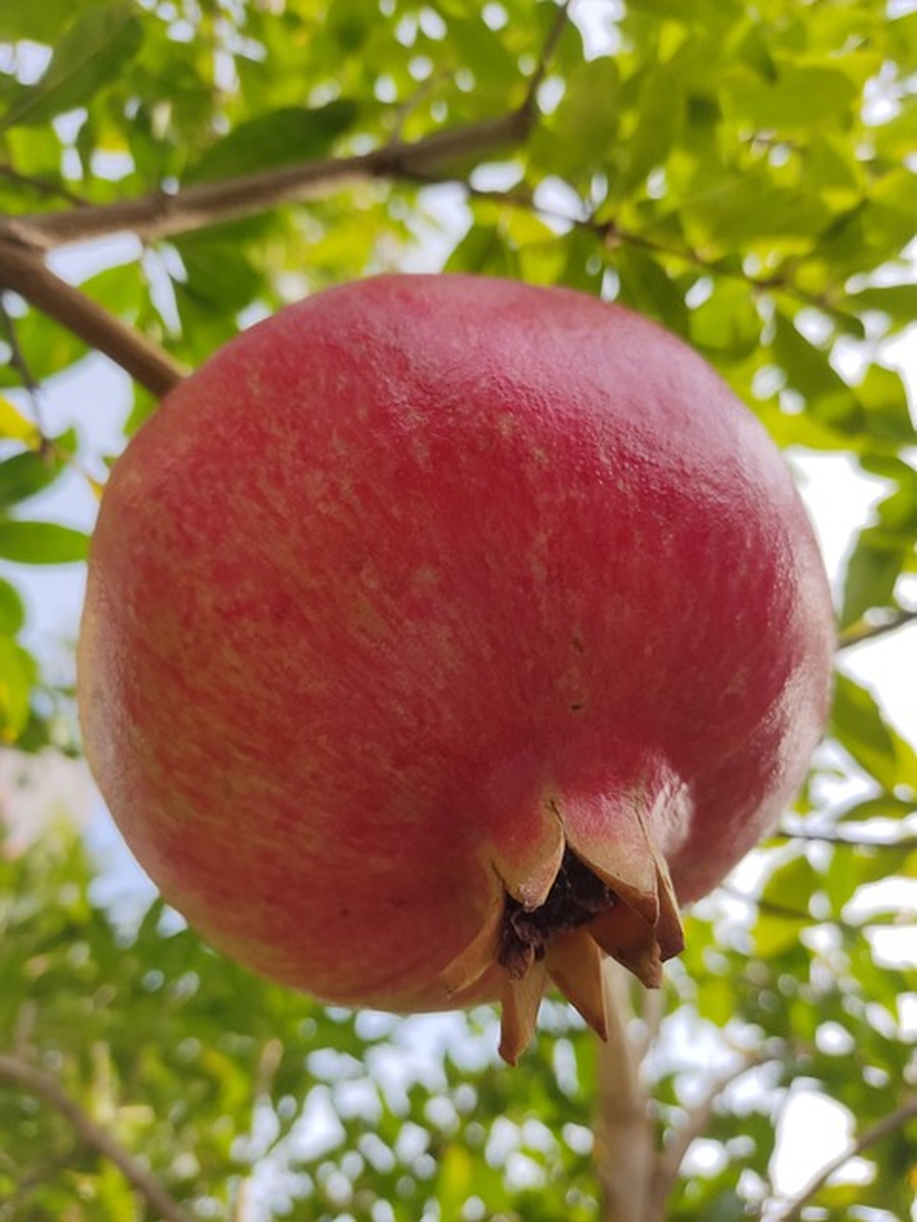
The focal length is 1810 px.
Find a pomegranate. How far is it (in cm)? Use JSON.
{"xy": [451, 642], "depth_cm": 21.5}
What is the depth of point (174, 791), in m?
0.227
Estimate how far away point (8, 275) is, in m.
0.271
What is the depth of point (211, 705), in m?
0.221
